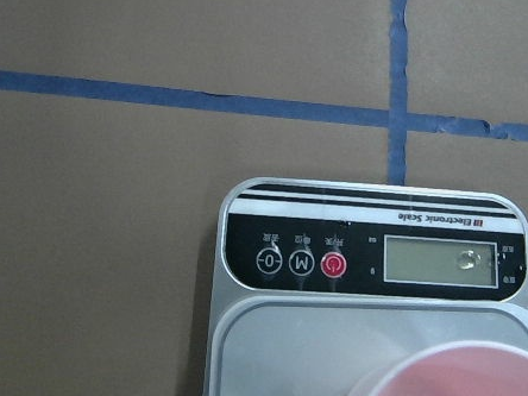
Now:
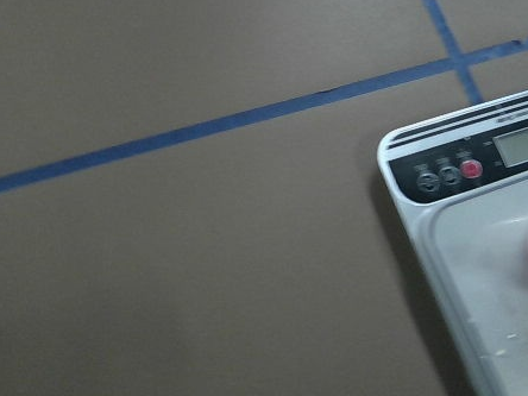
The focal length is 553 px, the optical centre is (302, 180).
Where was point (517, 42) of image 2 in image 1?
[486, 124]
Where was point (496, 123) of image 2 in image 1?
[397, 217]
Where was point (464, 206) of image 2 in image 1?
[291, 312]
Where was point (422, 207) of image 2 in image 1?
[244, 290]
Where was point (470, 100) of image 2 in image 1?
[388, 174]
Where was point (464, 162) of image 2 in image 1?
[330, 252]
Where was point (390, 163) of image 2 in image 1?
[231, 217]
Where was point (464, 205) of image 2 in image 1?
[291, 311]
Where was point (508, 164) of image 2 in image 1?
[386, 277]
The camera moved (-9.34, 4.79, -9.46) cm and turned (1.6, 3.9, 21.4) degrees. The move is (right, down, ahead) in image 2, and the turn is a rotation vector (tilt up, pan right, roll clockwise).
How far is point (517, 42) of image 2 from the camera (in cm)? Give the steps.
Same point in image 1: (486, 124)
Lens distortion: small
Without the rotation = (486, 124) rotated by (-1.6, -3.9, -21.4) degrees = (416, 85)
Shift in x = 416 - 517 = -101 px
Pixels from centre = 416 - 302 = 114 px
Depth = (focal length * move right - pixels from centre * move ahead) / shift = (553 * (-9.34) - 114 * (-9.46)) / (-101) = (-5165.02 - (-1078.44)) / (-101) = -4086.58 / (-101) = 40.5 cm
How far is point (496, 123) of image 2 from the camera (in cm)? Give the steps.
Same point in image 1: (397, 217)
Lens distortion: small
Without the rotation = (397, 217) rotated by (-1.6, -3.9, -21.4) degrees = (369, 202)
Shift in x = 369 - 496 = -127 px
Pixels from centre = 369 - 302 = 67 px
Depth = (focal length * move right - pixels from centre * move ahead) / shift = (553 * (-9.34) - 67 * (-9.46)) / (-127) = (-5165.02 - (-633.82)) / (-127) = -4531.2 / (-127) = 35.7 cm
